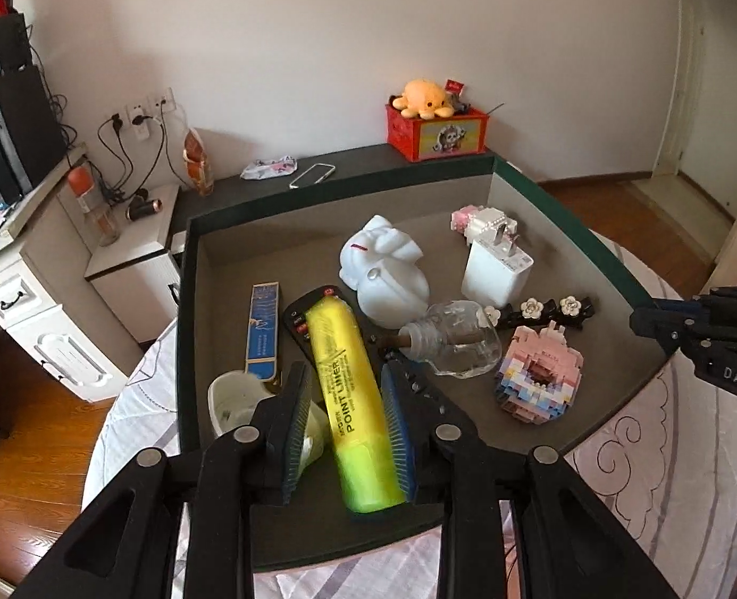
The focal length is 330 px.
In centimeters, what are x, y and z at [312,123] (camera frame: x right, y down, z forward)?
(-18.6, -61.7, 101.9)

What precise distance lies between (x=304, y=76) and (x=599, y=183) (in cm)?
208.9

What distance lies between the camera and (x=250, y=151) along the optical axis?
1.010 metres

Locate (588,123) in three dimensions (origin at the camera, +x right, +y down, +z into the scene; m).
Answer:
(1.341, -1.012, 1.412)

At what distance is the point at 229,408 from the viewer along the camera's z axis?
0.417 feet

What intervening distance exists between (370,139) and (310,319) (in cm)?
114.5

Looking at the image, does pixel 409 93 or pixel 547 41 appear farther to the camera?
pixel 547 41

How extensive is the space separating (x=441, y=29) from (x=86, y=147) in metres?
1.339

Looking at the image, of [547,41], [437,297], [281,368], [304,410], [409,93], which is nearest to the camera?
[304,410]

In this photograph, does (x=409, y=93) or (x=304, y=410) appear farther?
(x=409, y=93)

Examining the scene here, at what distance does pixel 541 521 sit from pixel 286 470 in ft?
0.193

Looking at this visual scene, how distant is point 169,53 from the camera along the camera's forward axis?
0.648 metres

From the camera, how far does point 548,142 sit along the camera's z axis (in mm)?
1436

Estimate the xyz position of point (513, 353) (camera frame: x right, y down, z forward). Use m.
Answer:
(0.083, 0.031, 0.173)

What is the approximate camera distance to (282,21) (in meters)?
0.719

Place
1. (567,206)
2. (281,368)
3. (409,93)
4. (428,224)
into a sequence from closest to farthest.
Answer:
1. (281,368)
2. (428,224)
3. (409,93)
4. (567,206)

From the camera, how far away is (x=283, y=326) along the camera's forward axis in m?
0.209

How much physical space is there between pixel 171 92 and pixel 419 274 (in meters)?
1.058

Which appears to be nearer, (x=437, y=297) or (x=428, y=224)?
(x=437, y=297)

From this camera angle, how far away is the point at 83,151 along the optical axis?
0.702 meters

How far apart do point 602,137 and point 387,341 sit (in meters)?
2.289

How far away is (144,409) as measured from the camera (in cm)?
17.3

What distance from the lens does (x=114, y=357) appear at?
30.51 inches
